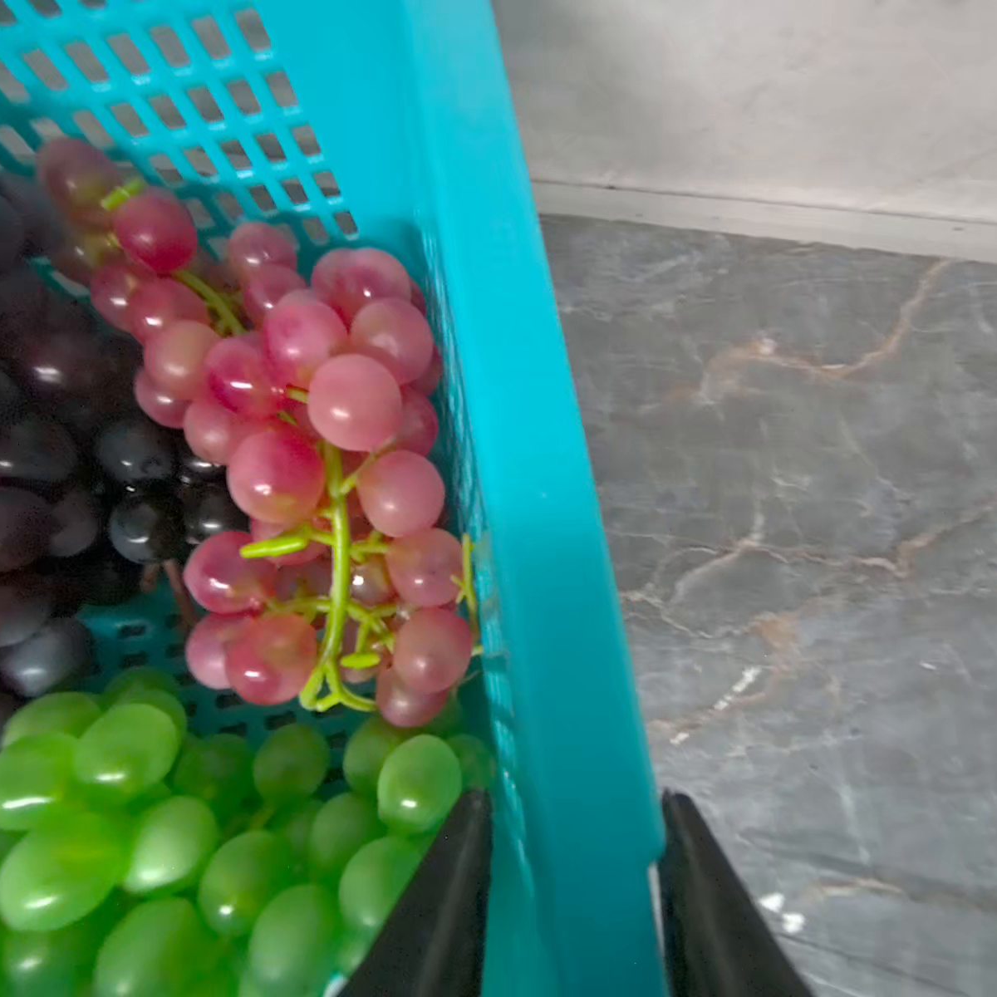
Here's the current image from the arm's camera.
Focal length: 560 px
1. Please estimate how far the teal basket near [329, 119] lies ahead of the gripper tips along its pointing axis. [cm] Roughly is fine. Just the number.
10
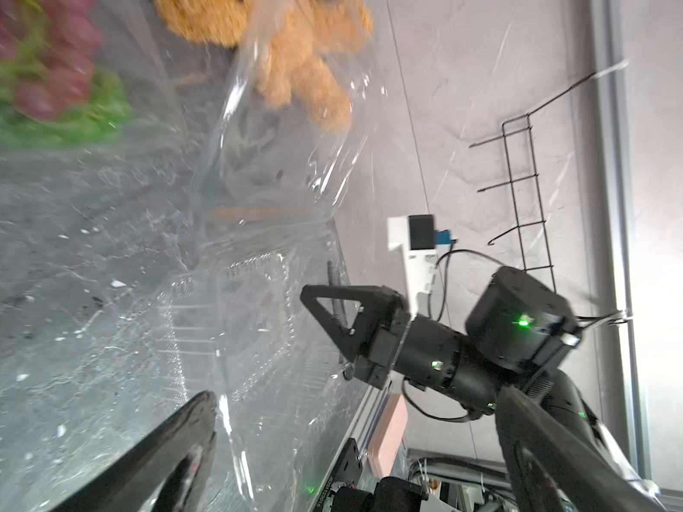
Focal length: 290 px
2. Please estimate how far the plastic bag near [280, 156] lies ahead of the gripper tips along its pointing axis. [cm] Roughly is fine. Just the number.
41
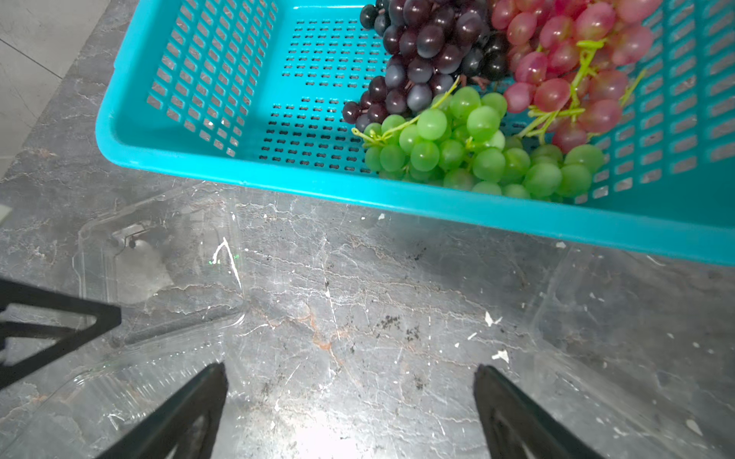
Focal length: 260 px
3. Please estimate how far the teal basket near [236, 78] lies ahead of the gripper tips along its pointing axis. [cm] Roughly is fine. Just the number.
22
